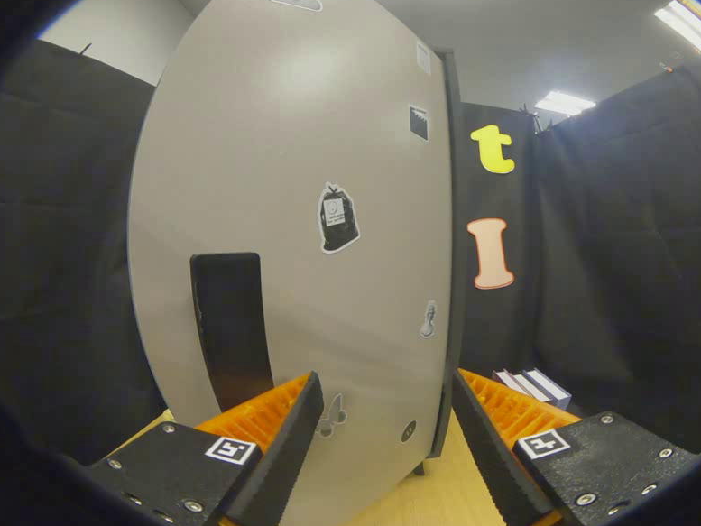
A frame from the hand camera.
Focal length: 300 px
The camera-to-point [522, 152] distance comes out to 109 cm.
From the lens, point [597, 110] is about 69 cm away.
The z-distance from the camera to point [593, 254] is 81 cm.
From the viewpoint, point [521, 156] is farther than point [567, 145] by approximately 18 cm.
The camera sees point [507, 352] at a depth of 105 cm.
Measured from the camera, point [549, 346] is 95 cm away.
